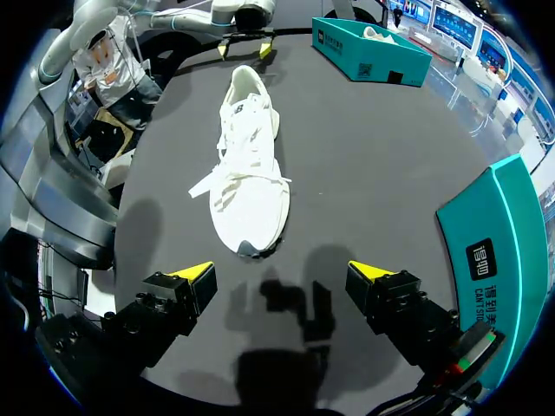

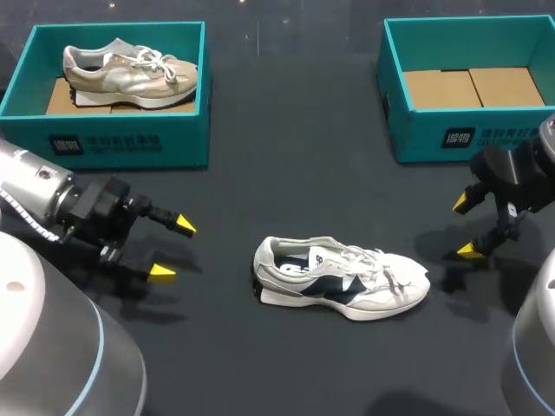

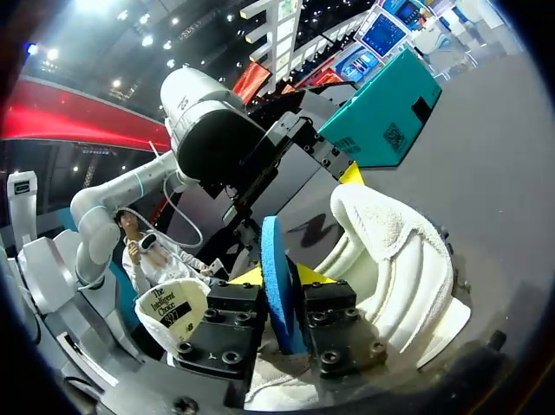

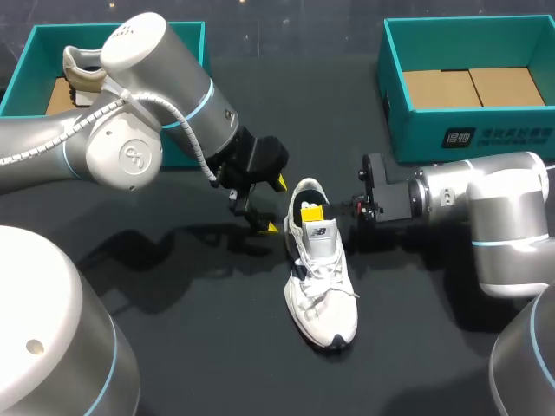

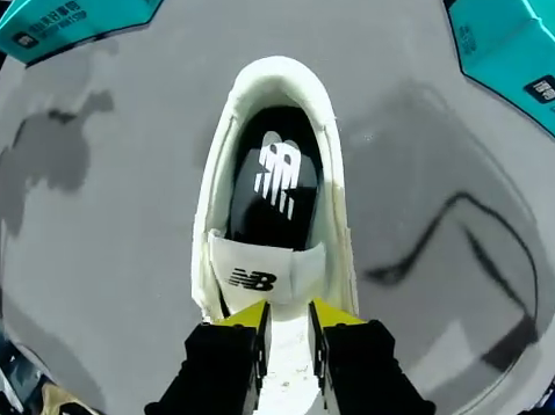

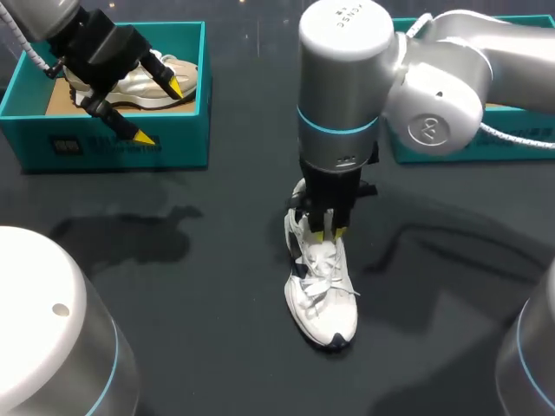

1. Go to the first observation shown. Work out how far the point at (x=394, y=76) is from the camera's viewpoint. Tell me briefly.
Close to 38.2 centimetres.
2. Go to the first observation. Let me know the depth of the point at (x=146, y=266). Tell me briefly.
Somewhere near 23.6 centimetres.
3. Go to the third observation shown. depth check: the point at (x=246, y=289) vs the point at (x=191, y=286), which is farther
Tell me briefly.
Farther: the point at (x=191, y=286)
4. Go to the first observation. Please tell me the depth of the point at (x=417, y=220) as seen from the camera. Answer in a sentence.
That's 23.2 centimetres.
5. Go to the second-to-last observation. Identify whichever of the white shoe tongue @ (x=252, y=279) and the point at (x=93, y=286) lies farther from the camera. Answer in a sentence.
That would be the point at (x=93, y=286).
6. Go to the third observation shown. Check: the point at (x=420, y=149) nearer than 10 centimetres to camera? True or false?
false
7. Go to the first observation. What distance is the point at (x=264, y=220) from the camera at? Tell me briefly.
Estimated at 20.7 centimetres.
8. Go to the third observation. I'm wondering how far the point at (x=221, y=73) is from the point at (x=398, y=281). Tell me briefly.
Just about 722.9 centimetres.
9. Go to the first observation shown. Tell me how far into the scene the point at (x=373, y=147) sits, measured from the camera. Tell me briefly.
29.9 centimetres or so.
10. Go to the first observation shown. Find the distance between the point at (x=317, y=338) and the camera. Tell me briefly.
Around 18.0 centimetres.
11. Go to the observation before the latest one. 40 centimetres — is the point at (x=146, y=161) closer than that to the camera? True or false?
true
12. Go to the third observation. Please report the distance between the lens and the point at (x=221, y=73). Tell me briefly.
Maybe 522.4 centimetres.
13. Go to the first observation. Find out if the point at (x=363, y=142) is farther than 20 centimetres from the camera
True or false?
true
